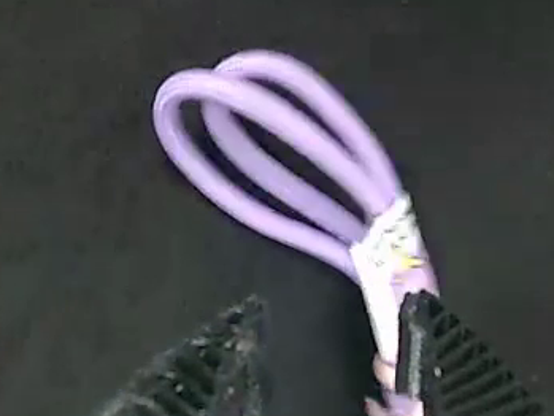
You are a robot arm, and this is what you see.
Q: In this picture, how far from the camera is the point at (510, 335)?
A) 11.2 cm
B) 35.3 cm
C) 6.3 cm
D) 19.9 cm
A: D
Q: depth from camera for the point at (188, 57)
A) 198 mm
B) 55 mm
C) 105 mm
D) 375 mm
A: A
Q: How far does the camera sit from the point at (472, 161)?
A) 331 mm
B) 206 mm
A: B
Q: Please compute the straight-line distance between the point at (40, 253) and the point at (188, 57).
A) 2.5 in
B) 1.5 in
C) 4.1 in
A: A
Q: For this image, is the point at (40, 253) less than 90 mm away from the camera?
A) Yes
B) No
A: B
